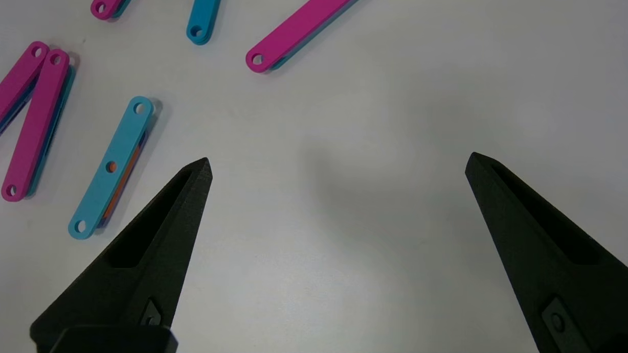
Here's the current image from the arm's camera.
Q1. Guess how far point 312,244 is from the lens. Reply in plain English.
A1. The camera is 23.6 centimeters from point 312,244.

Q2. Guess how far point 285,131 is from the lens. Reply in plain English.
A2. The camera is 25.2 centimeters from point 285,131.

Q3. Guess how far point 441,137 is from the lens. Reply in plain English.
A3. The camera is 23.6 centimeters from point 441,137.

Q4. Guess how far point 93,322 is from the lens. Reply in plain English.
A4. The camera is 6.3 centimeters from point 93,322.

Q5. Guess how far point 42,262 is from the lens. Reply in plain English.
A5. The camera is 26.3 centimeters from point 42,262.

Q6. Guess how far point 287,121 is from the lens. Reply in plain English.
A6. The camera is 25.3 centimeters from point 287,121.

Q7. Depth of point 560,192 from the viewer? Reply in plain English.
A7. Estimated at 22.1 centimeters.

